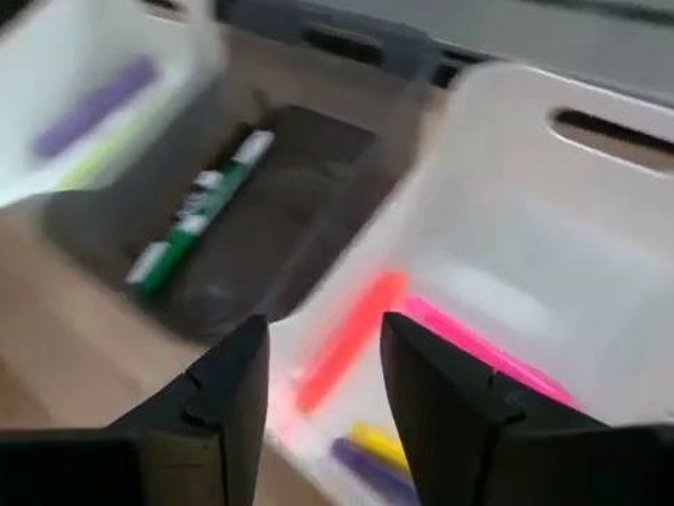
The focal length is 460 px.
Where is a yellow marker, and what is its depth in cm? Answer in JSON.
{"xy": [382, 444], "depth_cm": 21.7}
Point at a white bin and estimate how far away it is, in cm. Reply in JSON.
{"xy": [55, 56], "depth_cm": 35.8}
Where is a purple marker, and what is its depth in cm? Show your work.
Location: (76, 124)
Edges: (38, 154), (154, 62)
Apparent span = √((154 − 38)² + (154 − 62)²) = 148 px
Real span ≈ 12.3 cm
Depth = focal length × real span ÷ apparent span = 460 × 12.3 ÷ 148 = 38.2 cm
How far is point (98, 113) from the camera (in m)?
0.382
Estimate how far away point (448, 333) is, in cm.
22.7
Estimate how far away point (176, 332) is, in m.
0.276
